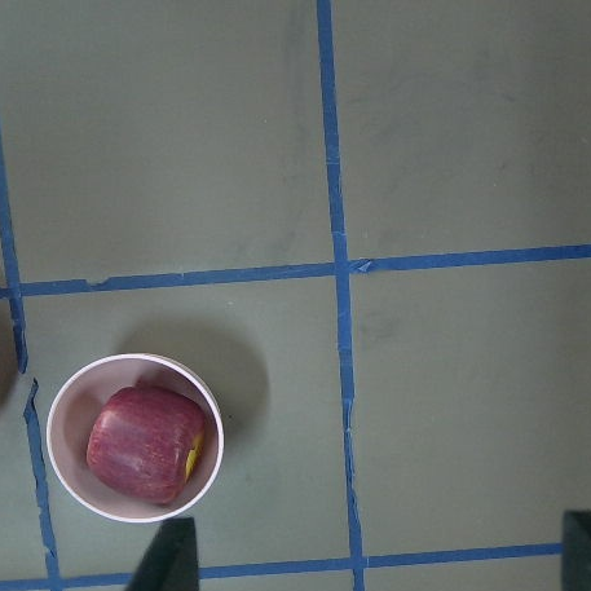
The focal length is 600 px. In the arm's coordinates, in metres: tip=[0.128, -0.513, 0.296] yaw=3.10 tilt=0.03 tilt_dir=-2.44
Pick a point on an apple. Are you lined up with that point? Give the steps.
Apple: at (148, 444)
Spot straight below the gripper: (342, 355)
Offset right in the image ≈ -0.129 m
Offset up in the image ≈ -0.043 m
Image right, in the arm's axes = (cos(yaw), sin(yaw)) = (cos(3.10), sin(3.10)) = (-0.999, 0.042)
Image up, in the arm's axes = (-sin(yaw), cos(yaw)) = (-0.042, -0.999)
Move = offset right * image right + offset up * image up = -0.129 * (-0.999, 0.042) + (-0.043) * (-0.042, -0.999) = (0.131, 0.038) m
New position = tip + move = (0.128, -0.513) + (0.131, 0.038) = (0.259, -0.475) m
Distance to move = sqrt(0.131^2 + 0.038^2) = 0.136 m
Lined up (within 0.02 m)? 0.136 >= 0.02, so no
